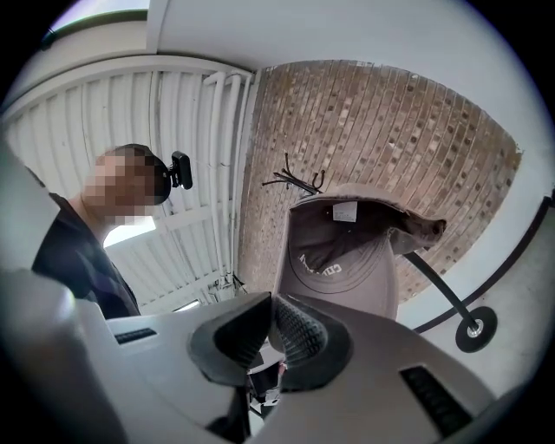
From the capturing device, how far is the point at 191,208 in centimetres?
175.9

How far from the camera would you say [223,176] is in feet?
5.17

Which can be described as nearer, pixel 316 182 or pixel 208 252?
pixel 316 182

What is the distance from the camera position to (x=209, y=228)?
7.241ft

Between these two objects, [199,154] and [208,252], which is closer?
[199,154]

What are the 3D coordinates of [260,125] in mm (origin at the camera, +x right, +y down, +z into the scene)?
(-172, -1143, 1247)

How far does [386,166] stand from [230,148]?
152.2 cm

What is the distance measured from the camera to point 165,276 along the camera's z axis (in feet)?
6.74

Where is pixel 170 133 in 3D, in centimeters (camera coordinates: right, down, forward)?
(-118.4, -105.2, 105.1)

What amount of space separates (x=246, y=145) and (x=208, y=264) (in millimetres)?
2515

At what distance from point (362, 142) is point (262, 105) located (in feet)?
3.76

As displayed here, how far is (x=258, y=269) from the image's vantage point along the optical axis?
2.28m

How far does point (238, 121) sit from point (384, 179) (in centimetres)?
153.1

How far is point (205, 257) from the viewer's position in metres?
2.54

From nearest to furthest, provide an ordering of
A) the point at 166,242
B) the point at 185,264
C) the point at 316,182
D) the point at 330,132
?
the point at 330,132
the point at 316,182
the point at 166,242
the point at 185,264

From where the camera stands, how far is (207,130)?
1287 millimetres

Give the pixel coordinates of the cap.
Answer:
[347,261]

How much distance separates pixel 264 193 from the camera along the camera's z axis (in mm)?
1551
